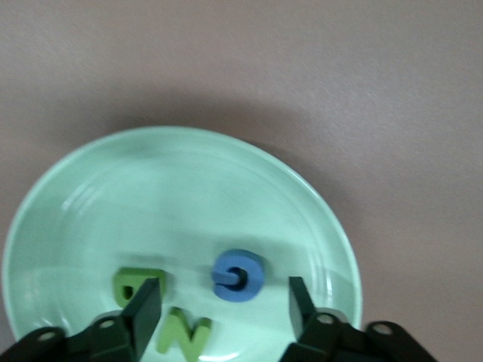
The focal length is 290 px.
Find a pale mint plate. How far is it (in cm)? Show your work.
Position in the image: (189, 188)
Opposite edges: (5, 244), (349, 244)
Size in the image = 349 - 5 = 344 px
Physical size ≈ 18.1 cm
Distance from the camera = focal length · physical size / size in the image = 290 · 18.1 / 344 = 15.3 cm
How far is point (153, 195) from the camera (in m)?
0.169
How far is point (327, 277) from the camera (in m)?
0.166
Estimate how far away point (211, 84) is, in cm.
15.9
